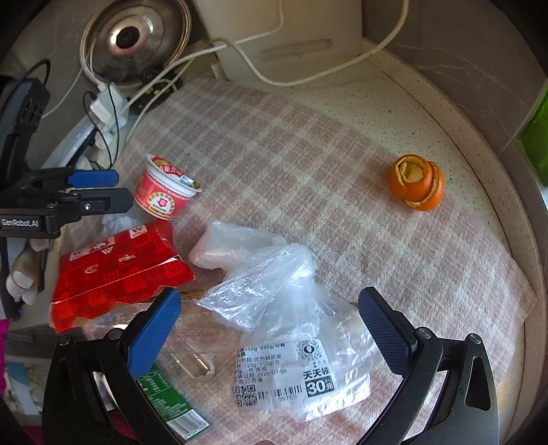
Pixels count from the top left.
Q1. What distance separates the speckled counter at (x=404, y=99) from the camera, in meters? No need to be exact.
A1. Looks like 0.24 meters.

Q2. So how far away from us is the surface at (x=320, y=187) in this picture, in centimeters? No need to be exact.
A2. 21 centimeters or so.

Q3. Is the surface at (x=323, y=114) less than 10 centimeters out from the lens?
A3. No.

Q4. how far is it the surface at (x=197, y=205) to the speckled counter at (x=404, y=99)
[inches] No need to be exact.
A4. Roughly 14 inches.

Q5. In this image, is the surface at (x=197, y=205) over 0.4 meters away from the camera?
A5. No.

